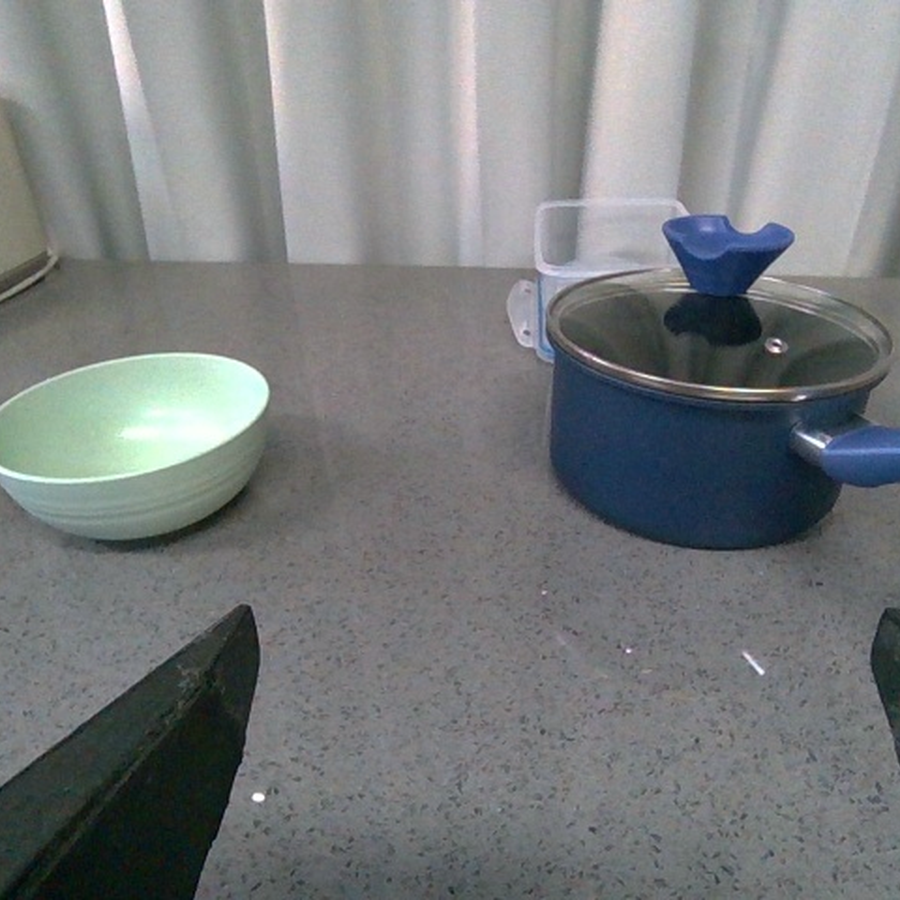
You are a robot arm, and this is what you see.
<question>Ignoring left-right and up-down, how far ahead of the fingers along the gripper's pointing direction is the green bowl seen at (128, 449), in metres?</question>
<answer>That'd be 0.295 metres.</answer>
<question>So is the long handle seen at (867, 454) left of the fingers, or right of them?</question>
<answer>Right.</answer>
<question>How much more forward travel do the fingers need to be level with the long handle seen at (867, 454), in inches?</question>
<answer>7.2 inches.</answer>
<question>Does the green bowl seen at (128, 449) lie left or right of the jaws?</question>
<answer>Left, judging by the image.</answer>
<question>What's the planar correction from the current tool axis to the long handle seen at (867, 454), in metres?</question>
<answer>It's 0.142 metres right and 0.077 metres down.</answer>
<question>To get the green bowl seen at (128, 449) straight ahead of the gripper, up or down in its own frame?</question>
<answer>Move the gripper down.</answer>
